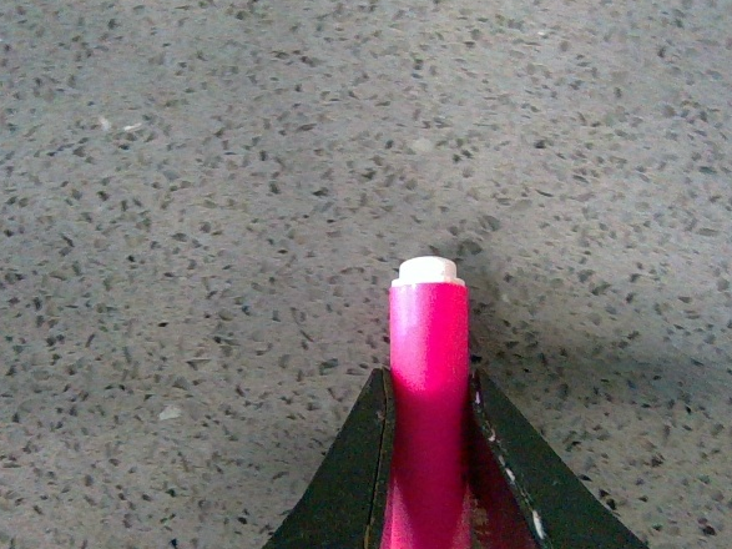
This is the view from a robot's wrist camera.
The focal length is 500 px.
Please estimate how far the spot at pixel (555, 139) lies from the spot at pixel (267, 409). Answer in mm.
I get 91 mm.

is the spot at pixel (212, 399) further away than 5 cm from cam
yes

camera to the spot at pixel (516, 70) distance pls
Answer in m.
Somewhere near 0.12 m.

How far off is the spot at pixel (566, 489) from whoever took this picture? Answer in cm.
About 7 cm.

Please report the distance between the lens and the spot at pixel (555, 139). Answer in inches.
Around 5 in.

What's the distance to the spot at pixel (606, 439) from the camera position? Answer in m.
Roughly 0.11 m from the viewpoint.

